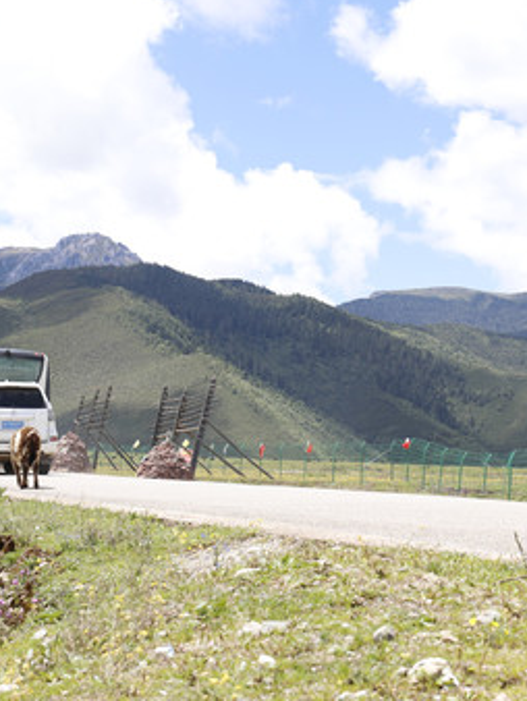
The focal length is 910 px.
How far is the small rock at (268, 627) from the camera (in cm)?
598.0
